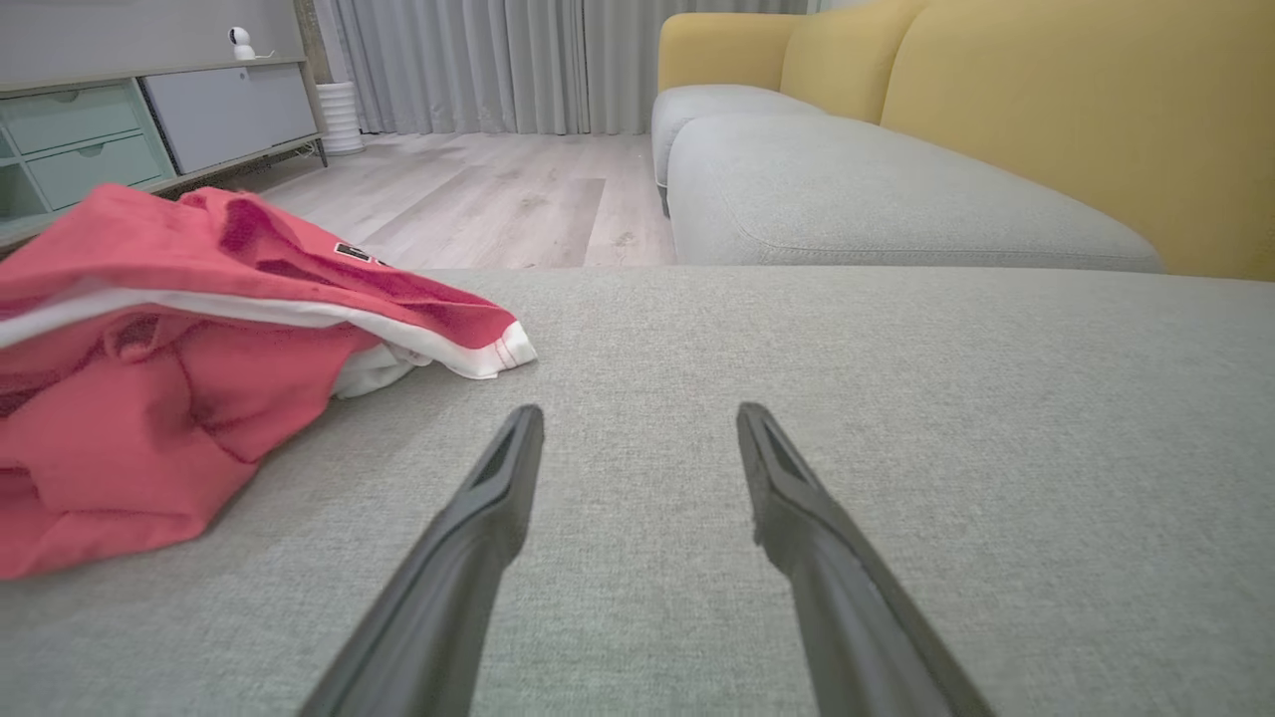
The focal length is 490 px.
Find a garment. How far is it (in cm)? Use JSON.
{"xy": [178, 349], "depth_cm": 18.0}
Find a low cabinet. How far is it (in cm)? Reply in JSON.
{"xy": [150, 119], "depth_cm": 150.7}
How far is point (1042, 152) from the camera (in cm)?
82.8
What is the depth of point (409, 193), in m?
2.027
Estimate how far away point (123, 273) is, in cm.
15.0
